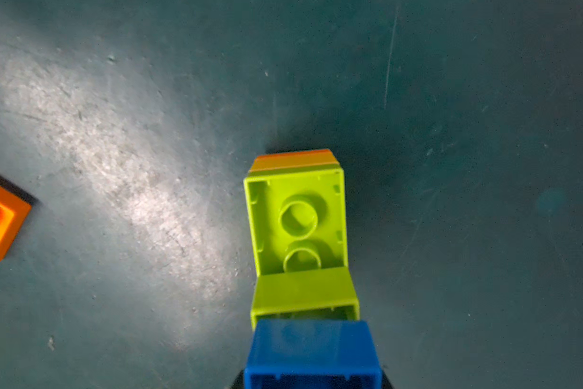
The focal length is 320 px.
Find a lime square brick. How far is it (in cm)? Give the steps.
Pixel: (293, 183)
Endpoints: (248, 216), (344, 207)
Size in the image = sqrt((344 - 248)^2 + (216 - 207)^2) = 96 px
Physical size: about 3.2 cm
Distance from the camera = focal length * physical size / size in the image = 320 * 3.2 / 96 = 10.7 cm
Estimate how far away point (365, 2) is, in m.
0.131
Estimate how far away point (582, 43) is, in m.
0.139
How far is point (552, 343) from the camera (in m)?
0.181
